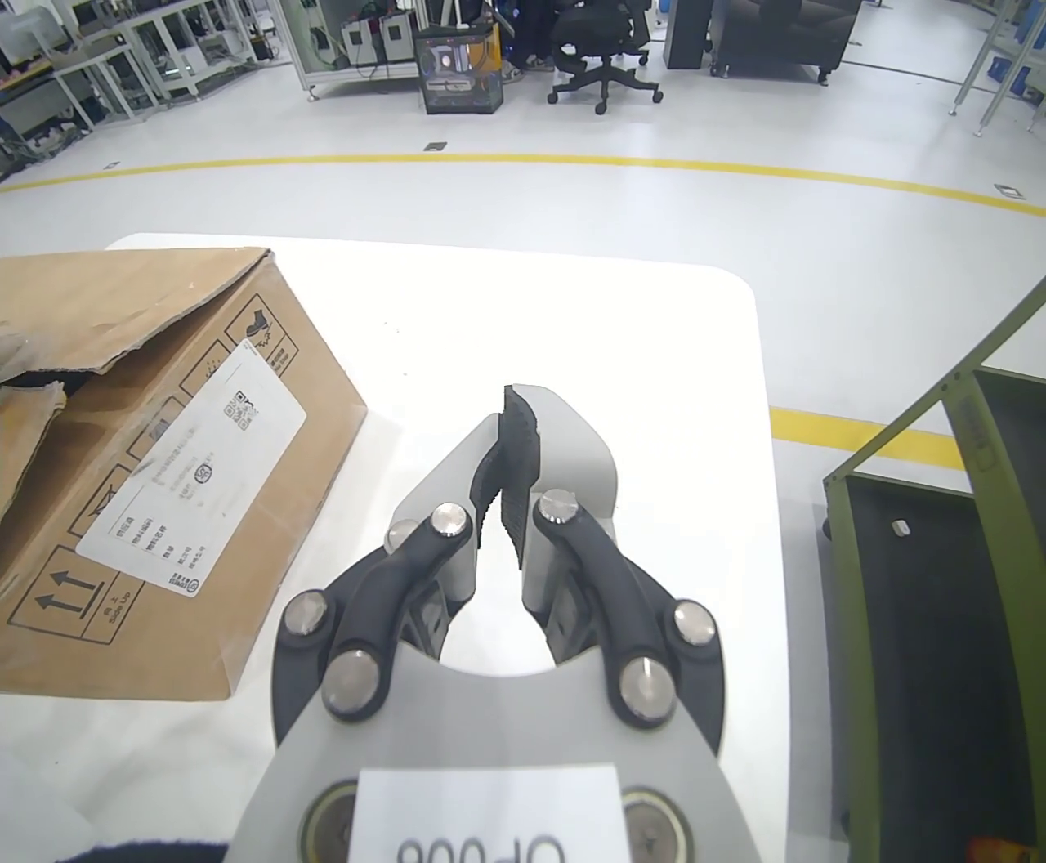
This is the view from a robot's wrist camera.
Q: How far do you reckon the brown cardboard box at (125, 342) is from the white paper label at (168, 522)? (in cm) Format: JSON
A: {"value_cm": 9.2}
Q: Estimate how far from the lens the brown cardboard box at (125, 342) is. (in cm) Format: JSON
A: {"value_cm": 17.4}
